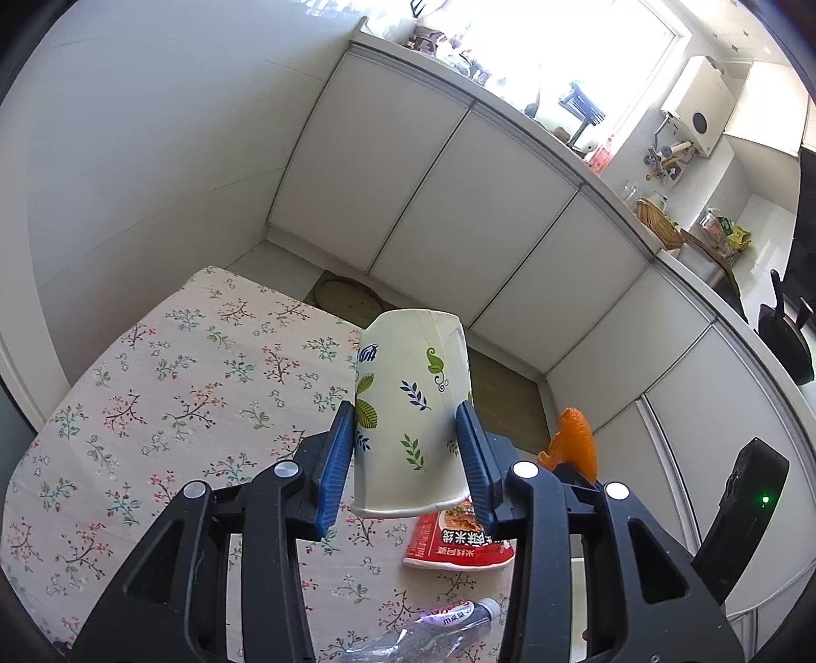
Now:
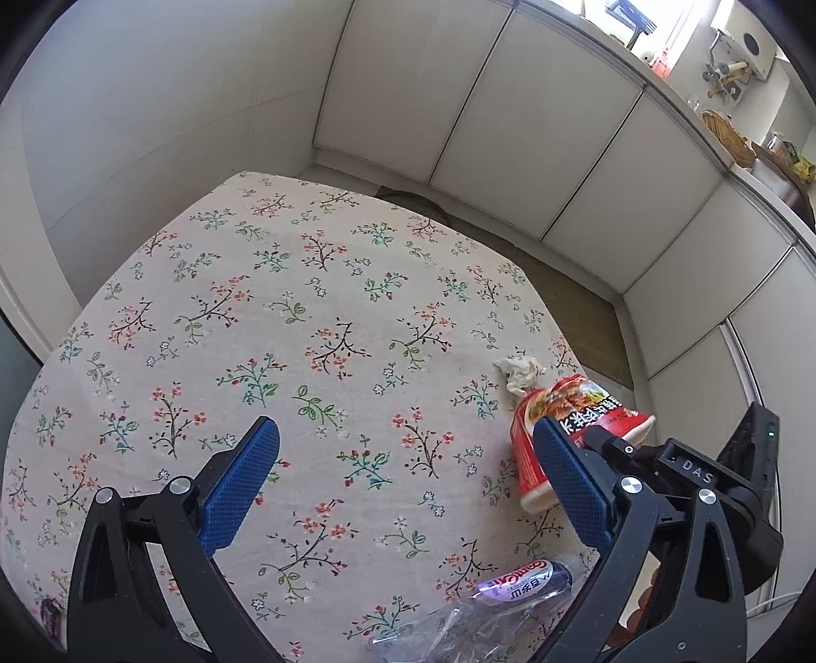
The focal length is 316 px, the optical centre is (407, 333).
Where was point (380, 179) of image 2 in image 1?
[324, 263]
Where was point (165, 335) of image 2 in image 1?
[155, 429]
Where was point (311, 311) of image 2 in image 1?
[273, 419]
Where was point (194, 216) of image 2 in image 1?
[169, 313]
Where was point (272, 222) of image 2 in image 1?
[237, 331]
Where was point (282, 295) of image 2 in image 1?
[249, 404]
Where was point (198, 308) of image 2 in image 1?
[181, 408]
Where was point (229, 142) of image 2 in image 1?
[195, 221]
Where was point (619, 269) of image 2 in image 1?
[542, 352]
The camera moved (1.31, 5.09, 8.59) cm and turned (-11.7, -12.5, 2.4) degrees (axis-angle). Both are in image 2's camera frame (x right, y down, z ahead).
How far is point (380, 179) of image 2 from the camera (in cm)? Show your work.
Match in image 1: (324, 263)
Lens distortion: too large to triangulate
Estimated depth ~ 91.8 cm
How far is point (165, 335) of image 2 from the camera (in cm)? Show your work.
Match in image 1: (155, 429)
Lens distortion: too large to triangulate
Estimated depth ~ 21.2 cm
